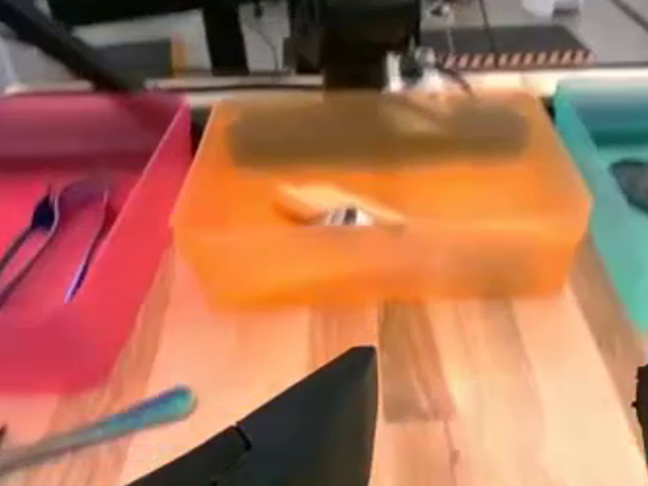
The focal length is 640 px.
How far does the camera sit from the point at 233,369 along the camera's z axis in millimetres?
381

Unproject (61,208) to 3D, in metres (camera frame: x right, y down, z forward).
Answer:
(-0.190, -0.025, 0.517)

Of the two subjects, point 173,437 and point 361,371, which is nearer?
point 361,371

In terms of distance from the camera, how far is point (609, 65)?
8.381ft

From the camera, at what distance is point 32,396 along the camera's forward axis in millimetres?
380

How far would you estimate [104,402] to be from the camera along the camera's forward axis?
37.0 centimetres

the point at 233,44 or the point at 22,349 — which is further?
the point at 233,44

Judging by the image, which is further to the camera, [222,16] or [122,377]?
[222,16]

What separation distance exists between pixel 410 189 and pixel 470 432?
0.243m

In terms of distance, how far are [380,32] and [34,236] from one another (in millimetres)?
292

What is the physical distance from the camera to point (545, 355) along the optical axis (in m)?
0.361

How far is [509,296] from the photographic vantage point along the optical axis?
40.6 centimetres

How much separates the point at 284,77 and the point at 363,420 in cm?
62.0

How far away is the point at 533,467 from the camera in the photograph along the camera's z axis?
0.302 meters

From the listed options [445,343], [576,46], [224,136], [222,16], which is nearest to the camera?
[445,343]

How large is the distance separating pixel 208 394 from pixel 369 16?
0.292 metres

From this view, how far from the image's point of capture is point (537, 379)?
347 mm

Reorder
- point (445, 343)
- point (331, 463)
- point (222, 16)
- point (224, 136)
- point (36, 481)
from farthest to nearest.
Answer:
point (222, 16), point (224, 136), point (445, 343), point (36, 481), point (331, 463)

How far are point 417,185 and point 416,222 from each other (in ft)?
0.176

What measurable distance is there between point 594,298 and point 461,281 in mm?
91

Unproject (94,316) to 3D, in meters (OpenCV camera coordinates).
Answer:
(-0.119, 0.040, 0.365)

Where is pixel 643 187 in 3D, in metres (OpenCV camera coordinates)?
(0.249, -0.045, 0.463)

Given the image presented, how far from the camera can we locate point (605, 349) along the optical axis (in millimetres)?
358
